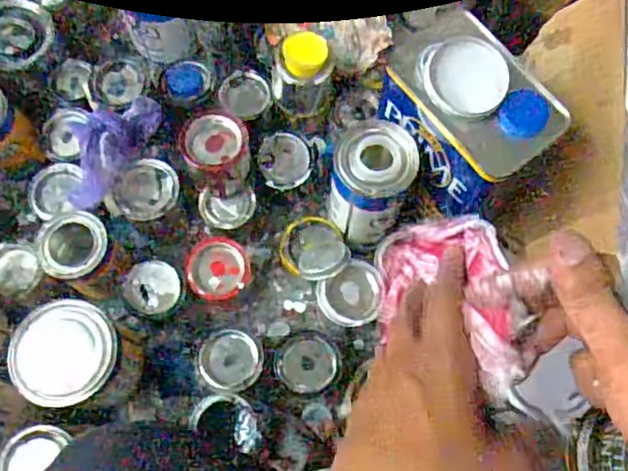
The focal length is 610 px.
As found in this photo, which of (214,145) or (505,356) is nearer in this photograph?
(505,356)

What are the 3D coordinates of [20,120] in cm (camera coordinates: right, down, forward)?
(-33.8, -13.2, 71.0)

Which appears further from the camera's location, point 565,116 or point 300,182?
point 300,182

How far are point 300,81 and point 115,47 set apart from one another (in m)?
0.236

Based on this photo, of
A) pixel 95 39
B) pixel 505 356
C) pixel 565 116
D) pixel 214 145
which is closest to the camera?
pixel 505 356

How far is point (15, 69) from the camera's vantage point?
69.9 centimetres

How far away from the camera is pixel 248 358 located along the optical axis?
671mm

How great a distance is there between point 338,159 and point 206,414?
30.3 centimetres

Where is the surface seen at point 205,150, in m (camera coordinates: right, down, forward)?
(-0.118, -0.092, 0.668)

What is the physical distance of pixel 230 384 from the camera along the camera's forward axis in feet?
2.173

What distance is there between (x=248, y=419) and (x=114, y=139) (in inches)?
13.52

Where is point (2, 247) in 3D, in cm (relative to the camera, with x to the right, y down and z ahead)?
(-35.2, 1.4, 69.7)

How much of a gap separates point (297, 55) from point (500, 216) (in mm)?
297

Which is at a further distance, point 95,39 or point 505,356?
point 95,39

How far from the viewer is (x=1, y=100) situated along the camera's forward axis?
69.1 centimetres

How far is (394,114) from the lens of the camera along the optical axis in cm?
64.0

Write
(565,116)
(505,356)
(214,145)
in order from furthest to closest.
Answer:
(214,145)
(565,116)
(505,356)

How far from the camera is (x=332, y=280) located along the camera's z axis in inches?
26.21

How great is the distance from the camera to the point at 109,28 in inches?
29.62

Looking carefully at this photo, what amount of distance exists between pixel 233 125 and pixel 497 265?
41.1 cm

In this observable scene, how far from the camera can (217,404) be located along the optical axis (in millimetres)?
657

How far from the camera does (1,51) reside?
2.240ft

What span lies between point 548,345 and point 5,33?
65.3cm
